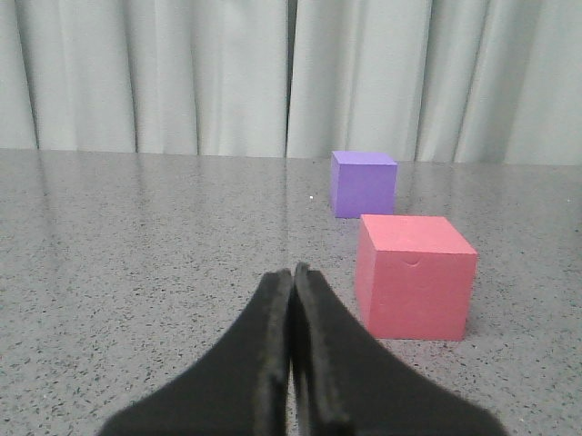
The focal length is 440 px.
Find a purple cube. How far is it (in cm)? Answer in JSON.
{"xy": [362, 176], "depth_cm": 45.9}
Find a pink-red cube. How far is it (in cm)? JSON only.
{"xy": [415, 263], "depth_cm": 26.0}
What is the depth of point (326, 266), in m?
0.367
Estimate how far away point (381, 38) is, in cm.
67.0
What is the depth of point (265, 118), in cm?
71.2
